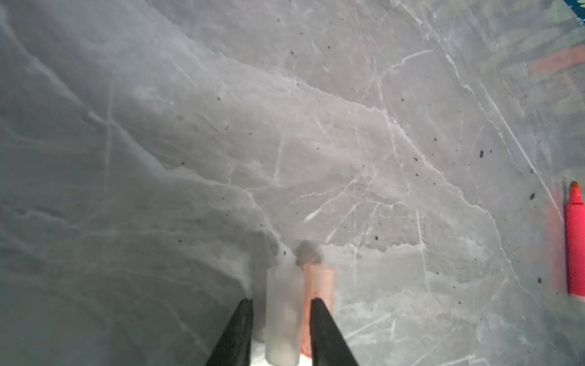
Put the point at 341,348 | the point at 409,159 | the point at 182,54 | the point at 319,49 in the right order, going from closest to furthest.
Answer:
the point at 341,348, the point at 182,54, the point at 319,49, the point at 409,159

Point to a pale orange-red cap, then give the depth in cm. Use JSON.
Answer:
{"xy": [321, 280], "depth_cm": 10.4}

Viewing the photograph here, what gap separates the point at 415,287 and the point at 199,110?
16.1 centimetres

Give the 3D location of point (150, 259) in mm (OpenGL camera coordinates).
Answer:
(-54, -27, -82)

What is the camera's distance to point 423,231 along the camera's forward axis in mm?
156

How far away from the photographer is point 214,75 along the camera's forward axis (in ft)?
0.323

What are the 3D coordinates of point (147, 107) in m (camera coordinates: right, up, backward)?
(-0.057, 0.028, -0.086)

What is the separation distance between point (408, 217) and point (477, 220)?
3.31 inches

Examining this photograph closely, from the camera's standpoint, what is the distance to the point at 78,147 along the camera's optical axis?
75 mm

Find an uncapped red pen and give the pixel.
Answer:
[579,246]

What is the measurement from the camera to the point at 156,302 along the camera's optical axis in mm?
82

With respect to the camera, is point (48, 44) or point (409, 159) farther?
point (409, 159)

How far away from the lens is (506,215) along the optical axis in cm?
21.1

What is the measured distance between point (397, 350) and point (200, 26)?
19.5 cm

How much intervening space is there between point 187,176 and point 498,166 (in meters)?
0.259

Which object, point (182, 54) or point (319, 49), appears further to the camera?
point (319, 49)

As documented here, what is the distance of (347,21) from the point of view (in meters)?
0.138

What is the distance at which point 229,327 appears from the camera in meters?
0.074

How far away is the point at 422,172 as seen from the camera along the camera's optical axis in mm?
160
